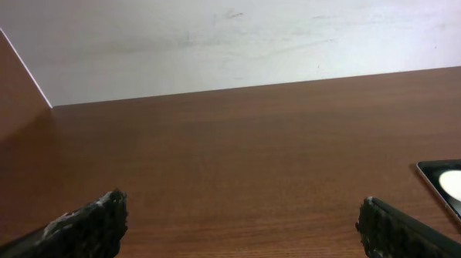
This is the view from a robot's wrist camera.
Aligning the TCP with the phone requires a shift to the right.
The gripper's remaining advance to be level with the phone is 16.2 cm.
